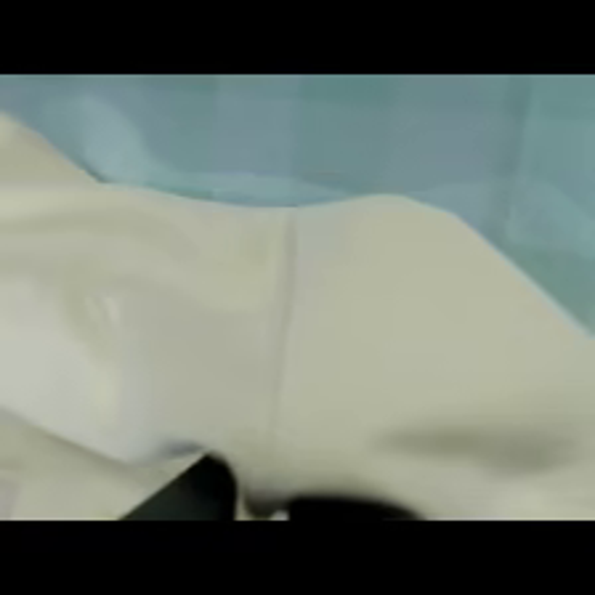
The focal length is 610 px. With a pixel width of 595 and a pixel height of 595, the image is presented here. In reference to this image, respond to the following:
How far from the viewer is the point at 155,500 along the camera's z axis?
0.463 ft
